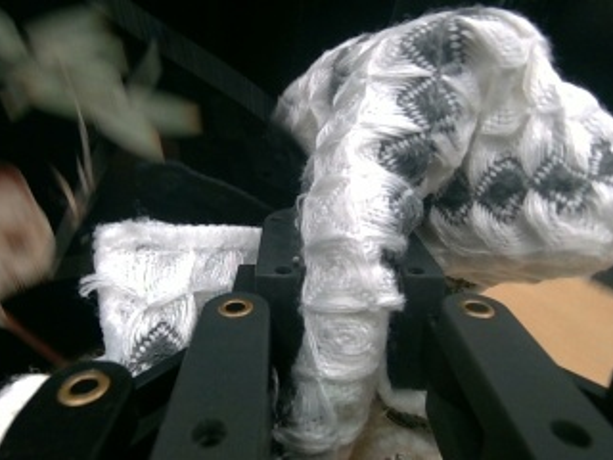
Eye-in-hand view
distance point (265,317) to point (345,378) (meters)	0.018
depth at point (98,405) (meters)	0.055
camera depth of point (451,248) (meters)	0.091
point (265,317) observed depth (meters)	0.070
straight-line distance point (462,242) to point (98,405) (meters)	0.073
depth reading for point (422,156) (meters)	0.077
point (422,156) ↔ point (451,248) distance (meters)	0.025
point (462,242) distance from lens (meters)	0.089
